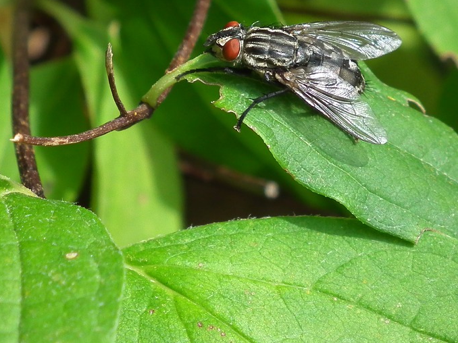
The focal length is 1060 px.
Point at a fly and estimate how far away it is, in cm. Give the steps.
Position in the image: (311, 67)
Opposite edges: (209, 37), (364, 82)
Span in pixels = sqrt((364 - 209)**2 + (82 - 37)**2) = 161 px
Real span ~ 1.3 cm
Distance from the camera = focal length * real span / span in pixels = 1060 * 1.3 / 161 = 8.6 cm
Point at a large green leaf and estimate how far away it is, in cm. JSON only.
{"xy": [403, 175], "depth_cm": 7.2}
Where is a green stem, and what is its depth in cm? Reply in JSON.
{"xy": [173, 77], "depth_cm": 7.1}
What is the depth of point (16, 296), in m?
0.061
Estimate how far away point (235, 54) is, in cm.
8.0
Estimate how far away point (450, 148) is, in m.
0.075
